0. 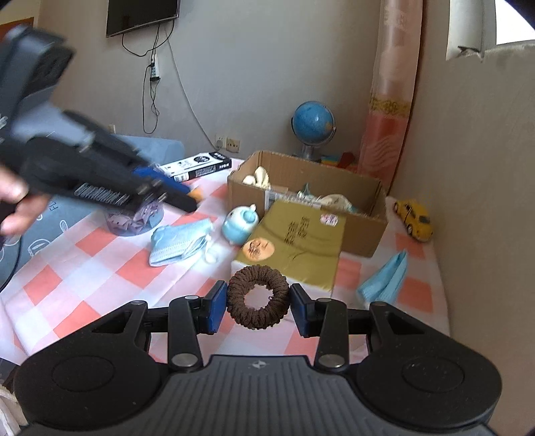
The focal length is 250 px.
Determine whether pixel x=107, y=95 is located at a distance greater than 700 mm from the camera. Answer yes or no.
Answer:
Yes.
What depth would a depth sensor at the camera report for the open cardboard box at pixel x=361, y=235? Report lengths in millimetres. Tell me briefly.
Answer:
Roughly 313 mm from the viewpoint.
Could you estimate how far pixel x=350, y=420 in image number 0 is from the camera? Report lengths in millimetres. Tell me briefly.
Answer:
Around 35 mm.
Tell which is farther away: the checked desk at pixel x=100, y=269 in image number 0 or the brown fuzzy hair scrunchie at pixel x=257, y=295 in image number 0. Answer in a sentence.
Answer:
The checked desk lies farther out.
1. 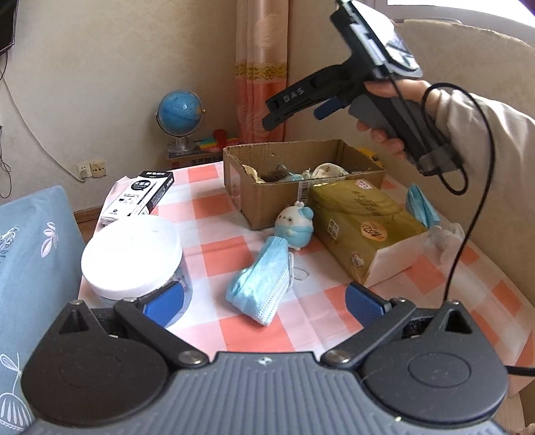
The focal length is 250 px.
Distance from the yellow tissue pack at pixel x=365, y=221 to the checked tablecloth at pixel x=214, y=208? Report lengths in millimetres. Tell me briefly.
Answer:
Around 222 mm.
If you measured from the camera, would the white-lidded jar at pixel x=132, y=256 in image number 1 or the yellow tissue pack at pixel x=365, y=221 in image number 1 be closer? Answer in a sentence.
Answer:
The nearer one is the white-lidded jar.
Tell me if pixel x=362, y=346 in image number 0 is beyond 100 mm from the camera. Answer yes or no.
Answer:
Yes.
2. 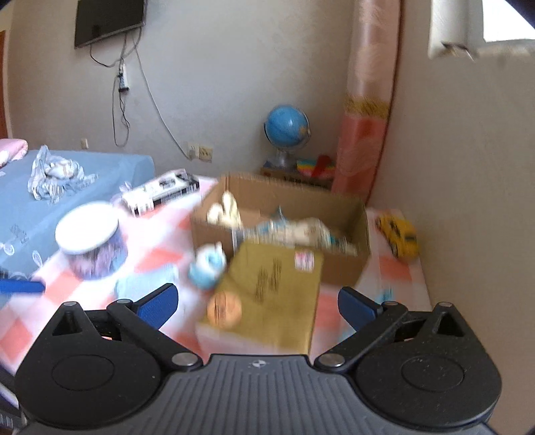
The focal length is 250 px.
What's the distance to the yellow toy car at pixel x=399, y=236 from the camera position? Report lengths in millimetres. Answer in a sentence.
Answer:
I'd estimate 364 mm.
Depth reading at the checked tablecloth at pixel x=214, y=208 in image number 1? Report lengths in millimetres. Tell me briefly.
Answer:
Depth: 374 mm.
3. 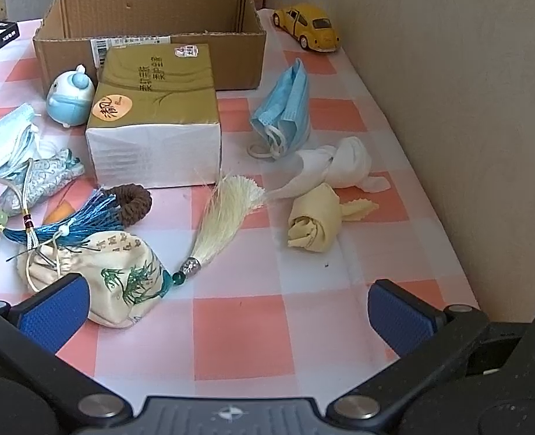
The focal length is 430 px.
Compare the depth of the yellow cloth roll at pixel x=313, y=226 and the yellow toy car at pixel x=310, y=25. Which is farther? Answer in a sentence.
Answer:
The yellow toy car is more distant.
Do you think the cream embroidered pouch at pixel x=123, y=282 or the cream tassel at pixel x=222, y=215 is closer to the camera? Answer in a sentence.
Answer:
The cream embroidered pouch is closest.
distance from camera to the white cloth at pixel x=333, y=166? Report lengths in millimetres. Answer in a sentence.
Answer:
The depth is 315 mm.
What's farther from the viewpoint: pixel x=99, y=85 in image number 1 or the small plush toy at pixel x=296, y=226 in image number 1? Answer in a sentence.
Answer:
Pixel x=99, y=85 in image number 1 is more distant.
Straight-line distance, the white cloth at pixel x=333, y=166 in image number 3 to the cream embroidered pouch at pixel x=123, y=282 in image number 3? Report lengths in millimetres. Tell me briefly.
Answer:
Around 170 mm, point to point.
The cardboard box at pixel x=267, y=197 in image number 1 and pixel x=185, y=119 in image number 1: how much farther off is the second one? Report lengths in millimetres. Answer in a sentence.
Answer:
That's about 661 mm.
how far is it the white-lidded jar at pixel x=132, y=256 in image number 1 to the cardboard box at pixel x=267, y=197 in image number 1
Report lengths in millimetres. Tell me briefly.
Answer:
About 171 mm, straight-line.
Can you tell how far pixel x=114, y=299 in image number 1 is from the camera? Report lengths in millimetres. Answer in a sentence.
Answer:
Its depth is about 167 mm.
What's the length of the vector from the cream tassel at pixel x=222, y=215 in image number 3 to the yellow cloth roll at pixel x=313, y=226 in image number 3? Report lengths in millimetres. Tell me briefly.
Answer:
Just about 65 mm.
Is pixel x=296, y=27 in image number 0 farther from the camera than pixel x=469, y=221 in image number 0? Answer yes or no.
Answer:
Yes.
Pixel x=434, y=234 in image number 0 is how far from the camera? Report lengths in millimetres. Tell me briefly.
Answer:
Roughly 377 mm.
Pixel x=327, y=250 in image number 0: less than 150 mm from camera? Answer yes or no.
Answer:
No.
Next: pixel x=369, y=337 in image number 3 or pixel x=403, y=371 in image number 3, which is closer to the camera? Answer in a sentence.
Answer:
Pixel x=403, y=371 in image number 3 is closer to the camera.
